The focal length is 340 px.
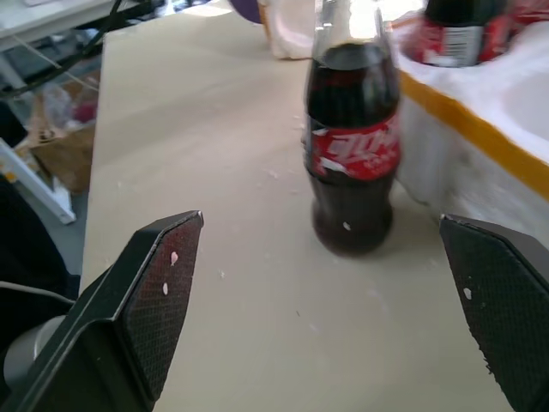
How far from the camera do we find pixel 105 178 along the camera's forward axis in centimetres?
36.5

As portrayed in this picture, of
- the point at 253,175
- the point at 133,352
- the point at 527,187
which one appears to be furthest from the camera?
the point at 253,175

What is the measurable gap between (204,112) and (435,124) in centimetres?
28.7

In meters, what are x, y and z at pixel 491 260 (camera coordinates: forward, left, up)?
(0.075, -0.050, -0.012)

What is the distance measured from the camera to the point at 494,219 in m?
0.18

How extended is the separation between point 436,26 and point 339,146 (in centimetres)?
9.7

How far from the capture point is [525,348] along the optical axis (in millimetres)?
65

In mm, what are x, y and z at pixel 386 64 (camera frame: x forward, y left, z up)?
(160, -55, 67)

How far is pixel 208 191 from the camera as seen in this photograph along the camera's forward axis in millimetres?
319

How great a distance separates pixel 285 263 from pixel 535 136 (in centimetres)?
16.6

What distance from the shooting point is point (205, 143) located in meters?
0.37

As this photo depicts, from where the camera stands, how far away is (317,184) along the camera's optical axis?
0.674ft

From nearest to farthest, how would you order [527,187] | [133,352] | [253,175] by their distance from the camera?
[133,352], [527,187], [253,175]

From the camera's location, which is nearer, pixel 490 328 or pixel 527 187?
pixel 490 328

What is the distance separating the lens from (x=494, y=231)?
78 millimetres

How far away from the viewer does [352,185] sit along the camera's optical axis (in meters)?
0.19

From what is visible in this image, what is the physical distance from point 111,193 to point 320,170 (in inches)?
9.69

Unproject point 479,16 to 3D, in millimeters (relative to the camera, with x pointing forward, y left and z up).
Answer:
(191, -119, 108)

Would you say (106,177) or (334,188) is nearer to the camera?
(334,188)

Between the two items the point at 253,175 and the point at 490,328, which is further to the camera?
the point at 253,175

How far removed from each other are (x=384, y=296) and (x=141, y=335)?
190mm

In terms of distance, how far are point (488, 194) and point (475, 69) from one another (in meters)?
0.08

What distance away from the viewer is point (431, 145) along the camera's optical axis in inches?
8.22
